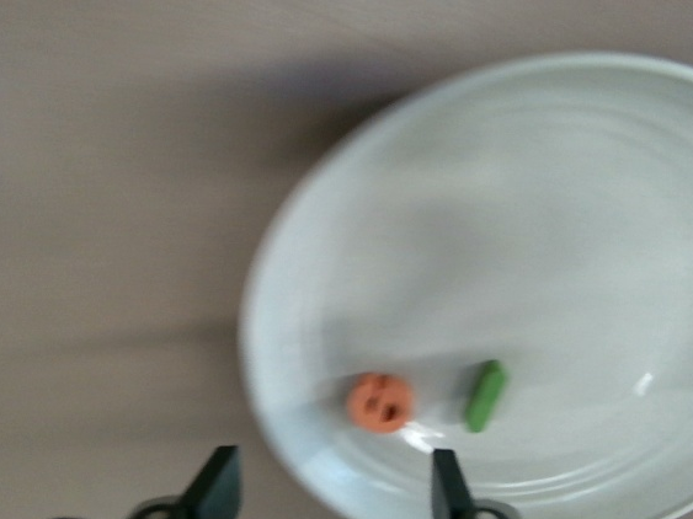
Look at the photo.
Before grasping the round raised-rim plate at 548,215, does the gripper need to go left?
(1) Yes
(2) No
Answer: 2
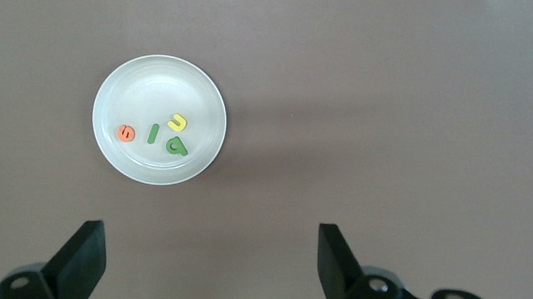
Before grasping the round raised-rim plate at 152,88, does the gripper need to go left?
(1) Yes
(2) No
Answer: 1
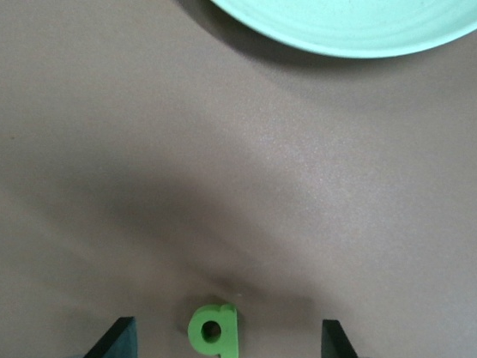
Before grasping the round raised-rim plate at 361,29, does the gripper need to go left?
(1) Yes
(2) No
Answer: 2
